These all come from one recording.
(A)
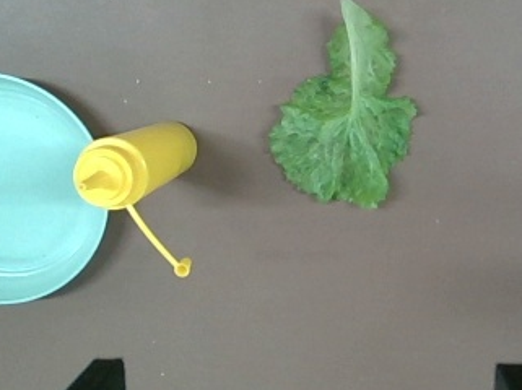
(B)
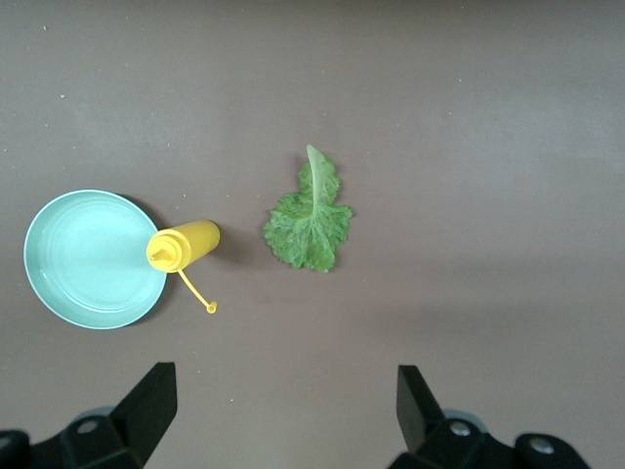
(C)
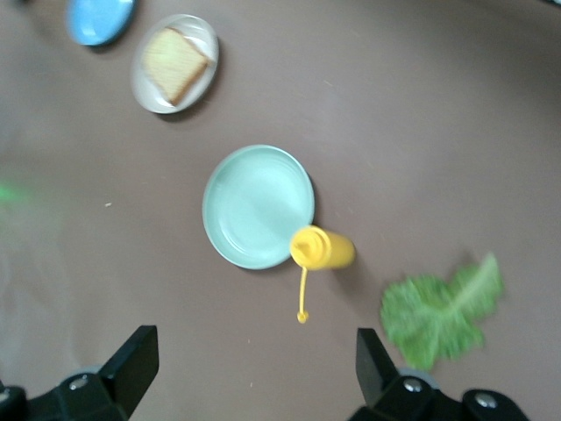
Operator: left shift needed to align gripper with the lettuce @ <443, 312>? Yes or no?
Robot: No
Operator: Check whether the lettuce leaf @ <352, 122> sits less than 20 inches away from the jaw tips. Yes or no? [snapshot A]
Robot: Yes
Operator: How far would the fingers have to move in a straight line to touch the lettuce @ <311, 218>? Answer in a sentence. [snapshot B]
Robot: The gap from the gripper tips to the lettuce @ <311, 218> is around 14.4 inches.
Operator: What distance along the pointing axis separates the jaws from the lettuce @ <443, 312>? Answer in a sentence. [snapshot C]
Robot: In the gripper's forward direction, the gap from the tips to the lettuce @ <443, 312> measures 9.7 inches.
